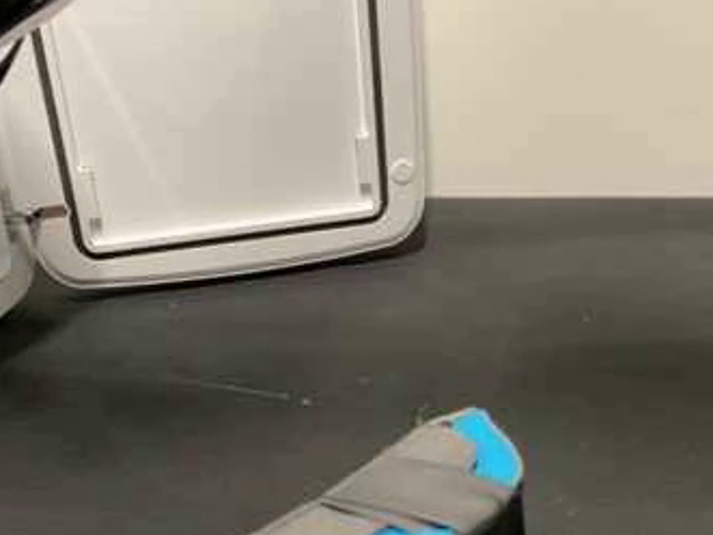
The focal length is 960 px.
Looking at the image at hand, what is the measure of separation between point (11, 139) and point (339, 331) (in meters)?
0.239

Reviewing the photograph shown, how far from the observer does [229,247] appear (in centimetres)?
65.0

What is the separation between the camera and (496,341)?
532 mm

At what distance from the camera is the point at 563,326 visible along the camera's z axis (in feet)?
1.787

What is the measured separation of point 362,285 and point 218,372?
0.469 feet

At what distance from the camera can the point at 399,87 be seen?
64.4 cm

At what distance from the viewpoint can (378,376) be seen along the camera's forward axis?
1.641 feet

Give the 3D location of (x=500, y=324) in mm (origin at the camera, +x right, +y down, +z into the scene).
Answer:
(83, 33, 554)

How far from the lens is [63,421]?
47.9cm

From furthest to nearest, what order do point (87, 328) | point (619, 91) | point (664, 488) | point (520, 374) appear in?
point (619, 91) > point (87, 328) > point (520, 374) > point (664, 488)

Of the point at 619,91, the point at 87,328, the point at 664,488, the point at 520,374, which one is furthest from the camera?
the point at 619,91

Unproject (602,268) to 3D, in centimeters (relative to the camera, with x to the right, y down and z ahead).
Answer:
(15.8, 0.1, 62.7)

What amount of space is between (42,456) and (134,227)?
0.226m

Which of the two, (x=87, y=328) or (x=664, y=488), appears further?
(x=87, y=328)

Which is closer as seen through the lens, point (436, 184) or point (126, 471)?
point (126, 471)

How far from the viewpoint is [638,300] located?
0.570 meters

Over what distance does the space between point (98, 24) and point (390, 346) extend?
0.267 m

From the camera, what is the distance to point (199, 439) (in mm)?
452

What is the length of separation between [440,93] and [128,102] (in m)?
0.260

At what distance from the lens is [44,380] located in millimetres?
527

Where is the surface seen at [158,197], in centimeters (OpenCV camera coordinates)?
(-13.1, -4.6, 63.9)

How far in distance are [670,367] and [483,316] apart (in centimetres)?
11.7

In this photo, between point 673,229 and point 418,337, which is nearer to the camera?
point 418,337
